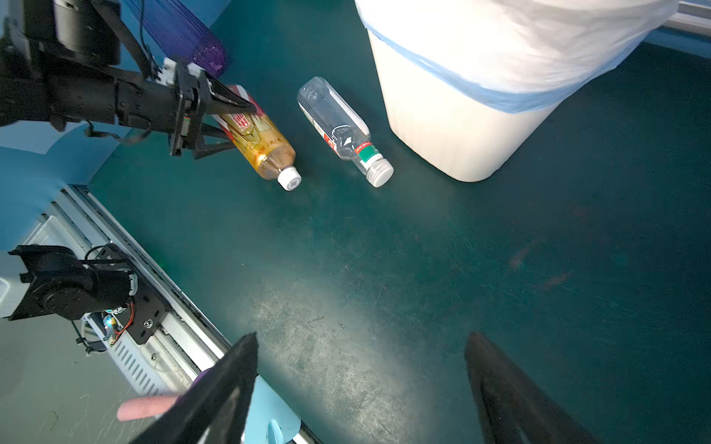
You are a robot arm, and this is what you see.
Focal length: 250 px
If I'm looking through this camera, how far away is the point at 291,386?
14.0in
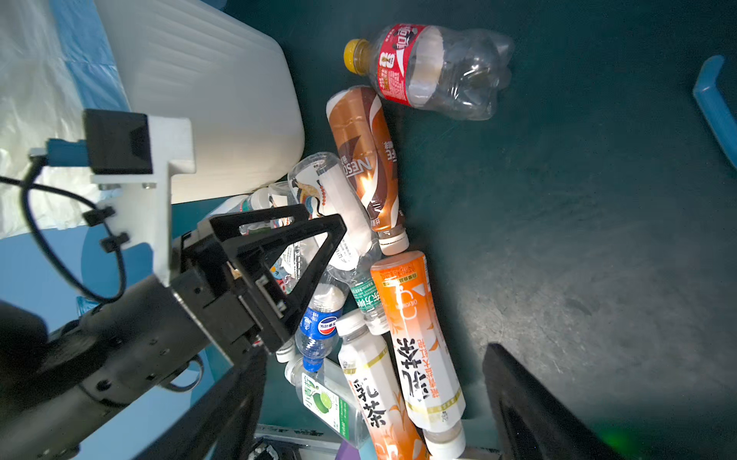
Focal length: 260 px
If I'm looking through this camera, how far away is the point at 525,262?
9.0in
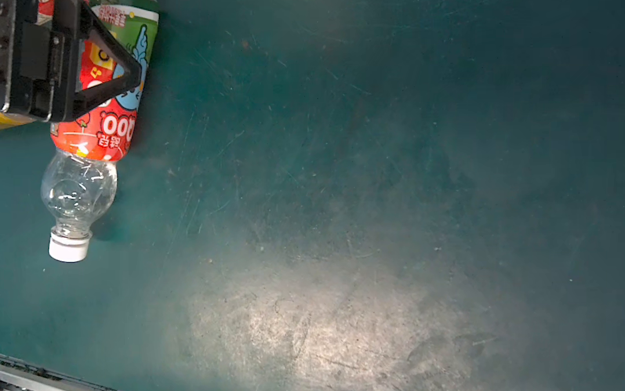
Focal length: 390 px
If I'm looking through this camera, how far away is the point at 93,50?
10.3in
